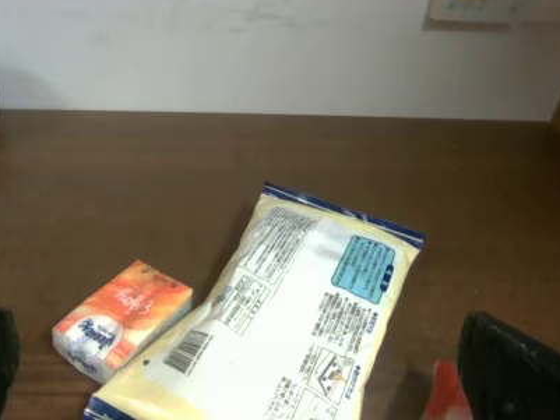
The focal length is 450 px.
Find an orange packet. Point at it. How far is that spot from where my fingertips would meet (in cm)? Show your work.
Where the fingertips would meet: at (235, 333), depth ≈ 9.5 cm
Orange packet: at (126, 314), depth ≈ 27.8 cm
Ahead = object depth - fingertip depth = 27.8 - 9.5 = 18.3 cm
Right of the fingertips ≈ -6.7 cm
Down from the fingertips ≈ 5.6 cm
Distance = sqrt(ahead^2 + right^2 + down^2) = sqrt(18.3^2 + (-6.7)^2 + 5.6^2) = 20.3 cm
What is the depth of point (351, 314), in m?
0.28
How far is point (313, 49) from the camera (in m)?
0.59
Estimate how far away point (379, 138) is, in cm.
59.0
